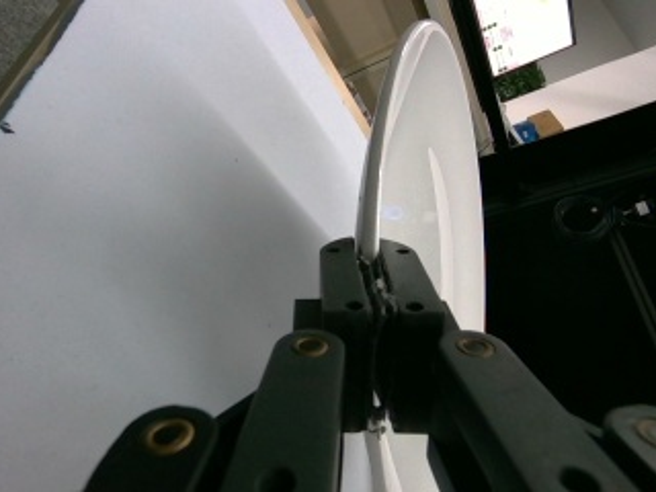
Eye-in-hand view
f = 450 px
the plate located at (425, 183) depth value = 24 cm
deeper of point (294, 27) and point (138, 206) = point (294, 27)
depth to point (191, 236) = 17 cm
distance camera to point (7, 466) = 10 cm
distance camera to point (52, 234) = 12 cm
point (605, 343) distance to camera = 120 cm
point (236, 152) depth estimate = 22 cm
